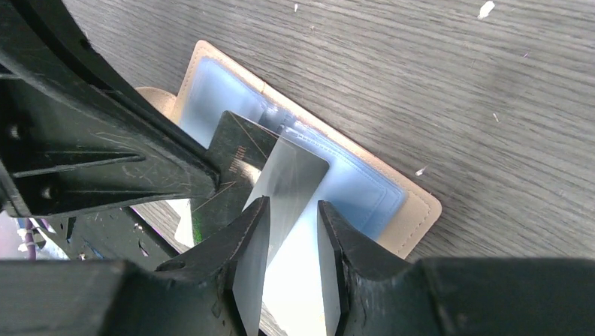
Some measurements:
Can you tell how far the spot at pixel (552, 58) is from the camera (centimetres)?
around 10.4 centimeters
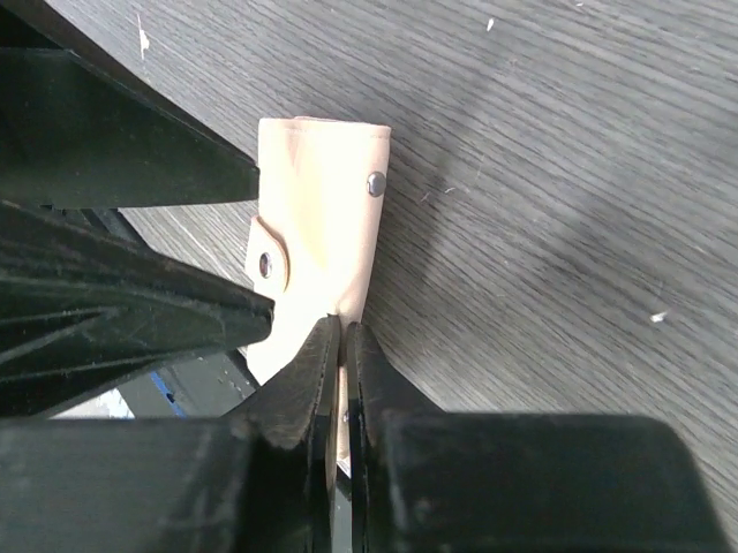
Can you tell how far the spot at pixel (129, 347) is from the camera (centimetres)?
around 11.1 centimeters
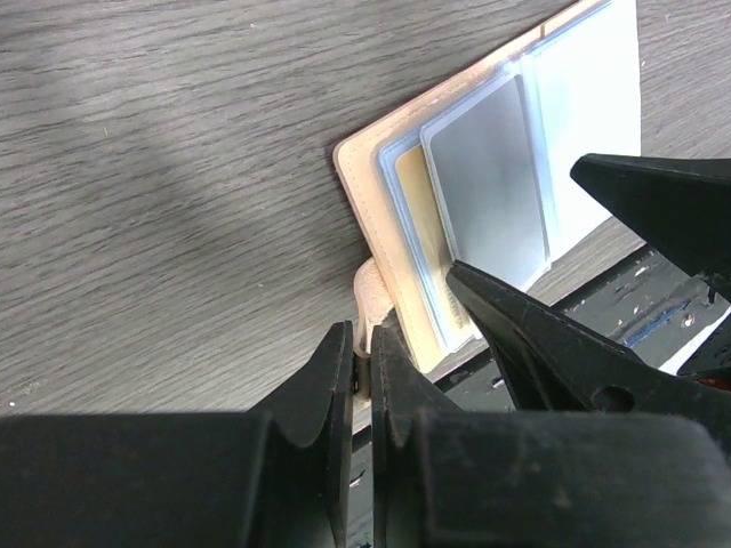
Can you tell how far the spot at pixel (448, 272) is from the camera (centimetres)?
around 17.5 centimeters
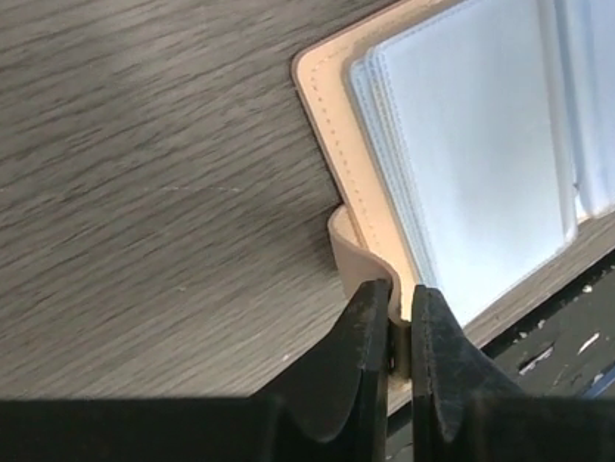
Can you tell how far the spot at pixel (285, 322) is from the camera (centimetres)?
around 17.4 centimeters
